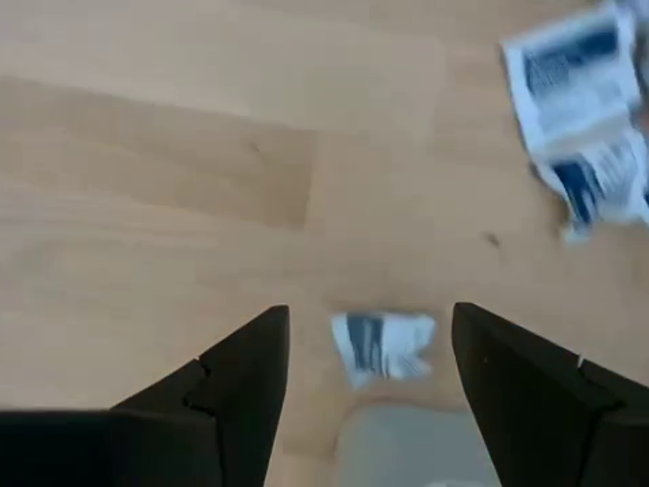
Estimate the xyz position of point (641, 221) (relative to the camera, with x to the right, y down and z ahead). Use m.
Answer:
(0.150, -0.011, 0.203)

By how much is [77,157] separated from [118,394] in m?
0.13

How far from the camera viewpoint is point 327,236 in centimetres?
21.0

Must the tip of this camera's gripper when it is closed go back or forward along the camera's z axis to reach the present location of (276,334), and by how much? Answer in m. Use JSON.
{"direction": "back", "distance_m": 0.023}

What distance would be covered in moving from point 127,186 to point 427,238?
0.14 metres

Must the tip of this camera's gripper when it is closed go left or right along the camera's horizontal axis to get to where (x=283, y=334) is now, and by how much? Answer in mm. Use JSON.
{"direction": "left", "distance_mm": 20}

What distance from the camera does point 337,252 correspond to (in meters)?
0.21

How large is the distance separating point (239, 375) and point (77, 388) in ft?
0.73

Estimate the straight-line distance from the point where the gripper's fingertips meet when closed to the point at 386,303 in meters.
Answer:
0.11

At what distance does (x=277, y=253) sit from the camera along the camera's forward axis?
213mm

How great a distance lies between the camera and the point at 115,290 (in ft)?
0.73

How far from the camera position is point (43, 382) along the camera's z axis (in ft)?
0.79

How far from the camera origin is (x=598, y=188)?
195 mm

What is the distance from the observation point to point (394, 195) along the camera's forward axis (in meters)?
0.20

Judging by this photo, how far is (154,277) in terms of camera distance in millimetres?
219

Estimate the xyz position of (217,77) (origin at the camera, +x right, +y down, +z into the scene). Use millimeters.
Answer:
(-46, -71, 188)

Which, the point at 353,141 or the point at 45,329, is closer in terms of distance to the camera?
the point at 353,141

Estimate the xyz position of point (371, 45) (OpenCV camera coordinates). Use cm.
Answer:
(2.0, -8.3, 18.3)

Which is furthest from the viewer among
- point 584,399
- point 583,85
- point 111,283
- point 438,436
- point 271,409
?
point 438,436

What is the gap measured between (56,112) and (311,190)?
119 millimetres

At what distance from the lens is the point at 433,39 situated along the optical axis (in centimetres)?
18.2

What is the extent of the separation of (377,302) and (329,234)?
0.04m

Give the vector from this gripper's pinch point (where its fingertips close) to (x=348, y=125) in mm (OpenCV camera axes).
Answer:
(-1, -72, 85)

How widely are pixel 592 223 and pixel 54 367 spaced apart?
0.29 meters

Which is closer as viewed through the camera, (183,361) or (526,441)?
(526,441)

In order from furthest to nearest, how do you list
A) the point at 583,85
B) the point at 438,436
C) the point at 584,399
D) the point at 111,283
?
the point at 438,436, the point at 111,283, the point at 583,85, the point at 584,399

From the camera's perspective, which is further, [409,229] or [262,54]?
[409,229]
